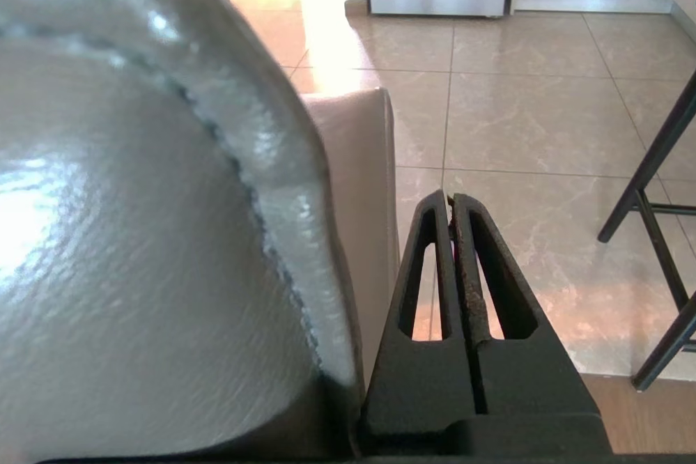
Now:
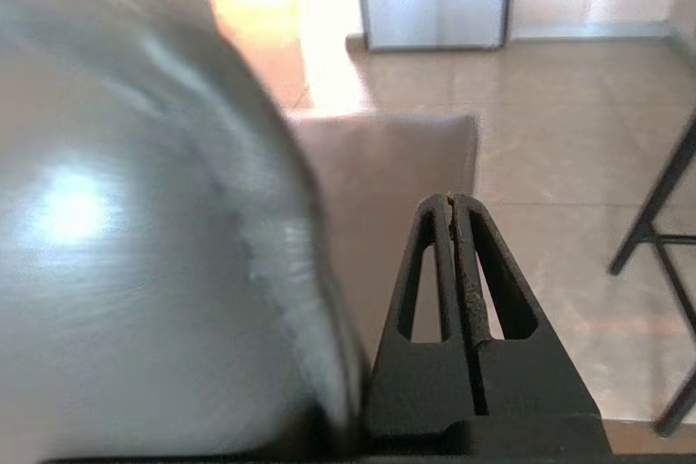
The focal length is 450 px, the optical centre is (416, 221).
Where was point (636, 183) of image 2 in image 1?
[629, 156]
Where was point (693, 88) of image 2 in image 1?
[692, 64]
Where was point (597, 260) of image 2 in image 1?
[587, 227]
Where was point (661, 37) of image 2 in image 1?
[664, 13]
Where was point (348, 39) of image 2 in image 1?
[349, 4]
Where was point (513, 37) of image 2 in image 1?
[516, 8]
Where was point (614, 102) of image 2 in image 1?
[612, 76]
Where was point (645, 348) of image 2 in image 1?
[628, 310]
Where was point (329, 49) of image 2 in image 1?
[330, 13]
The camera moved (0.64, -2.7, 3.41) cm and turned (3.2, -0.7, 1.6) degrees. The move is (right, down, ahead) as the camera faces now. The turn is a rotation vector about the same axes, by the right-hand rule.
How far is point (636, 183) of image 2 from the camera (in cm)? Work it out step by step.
Same point in image 1: (629, 156)
Lens distortion: small
Without the rotation = (629, 156) rotated by (-3.2, 0.7, -1.6) degrees = (633, 175)
Shift in y = 175 - 183 = -8 px, too small to triangulate
Depth by eye ≈ 131.2 cm
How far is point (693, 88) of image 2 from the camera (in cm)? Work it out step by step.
Same point in image 1: (692, 64)
Lens distortion: small
Without the rotation = (692, 64) rotated by (-3.2, 0.7, -1.6) degrees = (690, 83)
Shift in y = 83 - 88 = -5 px, too small to triangulate
Depth by eye ≈ 173.3 cm
